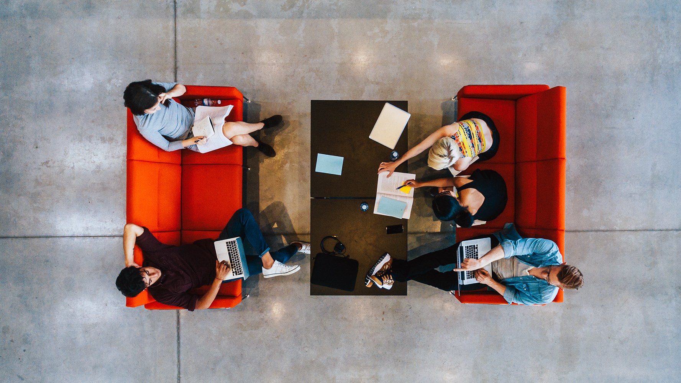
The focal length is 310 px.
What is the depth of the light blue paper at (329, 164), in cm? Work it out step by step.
Opposite edges: (316, 162), (342, 166)
Physical span ≈ 21.4 cm
Span in the image = √((342 - 316)² + (166 - 162)²) = 26 px
Depth = focal length × physical span / span in the image = 310 × 21.4 / 26 = 255.2 cm
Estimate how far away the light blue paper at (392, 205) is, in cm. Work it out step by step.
Opposite edges: (377, 204), (404, 211)
Physical span ≈ 22.2 cm
Span in the image = √((404 - 377)² + (211 - 204)²) = 28 px
Depth = focal length × physical span / span in the image = 310 × 22.2 / 28 = 245.8 cm
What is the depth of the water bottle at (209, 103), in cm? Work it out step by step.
Opposite edges: (193, 102), (221, 101)
Physical span ≈ 24.4 cm
Span in the image = √((221 - 193)² + (102 - 101)²) = 28 px
Depth = focal length × physical span / span in the image = 310 × 24.4 / 28 = 270.1 cm
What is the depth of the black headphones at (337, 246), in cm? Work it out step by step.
Opposite edges: (320, 246), (345, 246)
Physical span ≈ 19.7 cm
Span in the image = 345 - 320 = 25 px
Depth = focal length × physical span / span in the image = 310 × 19.7 / 25 = 244.3 cm
